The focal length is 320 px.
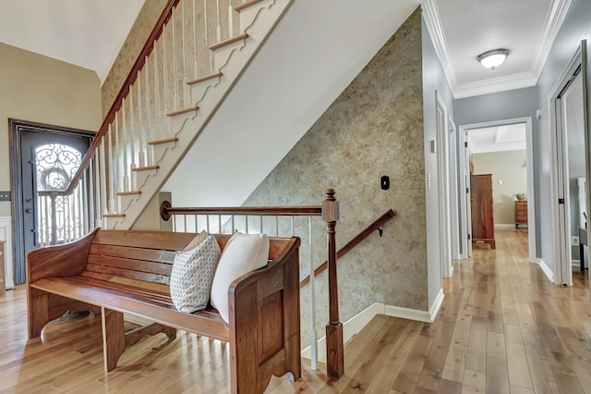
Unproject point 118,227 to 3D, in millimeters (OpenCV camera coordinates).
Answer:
(-1531, 268, 2732)

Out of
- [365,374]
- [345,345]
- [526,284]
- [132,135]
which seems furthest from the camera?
[526,284]

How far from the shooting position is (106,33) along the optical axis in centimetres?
449

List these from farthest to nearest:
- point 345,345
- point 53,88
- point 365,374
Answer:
point 53,88 → point 345,345 → point 365,374

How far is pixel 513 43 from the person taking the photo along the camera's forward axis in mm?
3498

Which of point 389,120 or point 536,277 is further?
point 536,277

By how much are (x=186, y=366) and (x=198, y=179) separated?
141 centimetres

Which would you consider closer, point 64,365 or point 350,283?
point 64,365

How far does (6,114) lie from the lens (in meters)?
3.88

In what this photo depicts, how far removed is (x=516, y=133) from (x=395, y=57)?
7072mm

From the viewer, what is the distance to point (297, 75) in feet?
7.72

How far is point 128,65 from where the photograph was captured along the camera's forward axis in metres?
4.44

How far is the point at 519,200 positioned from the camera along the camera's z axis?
8.83 metres

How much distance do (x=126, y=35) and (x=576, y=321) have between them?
5.93 metres

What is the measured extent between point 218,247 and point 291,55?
53.4 inches

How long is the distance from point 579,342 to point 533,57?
3.34 meters

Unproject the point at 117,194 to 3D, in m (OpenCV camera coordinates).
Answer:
(-1.51, -0.02, 2.68)

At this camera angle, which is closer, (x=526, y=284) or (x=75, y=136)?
(x=526, y=284)

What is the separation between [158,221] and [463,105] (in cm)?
461

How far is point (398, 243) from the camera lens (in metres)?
2.59

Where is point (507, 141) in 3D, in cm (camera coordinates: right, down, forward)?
(595, -154, 886)

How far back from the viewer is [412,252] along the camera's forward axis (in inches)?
99.6

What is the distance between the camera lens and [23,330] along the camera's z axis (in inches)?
99.7
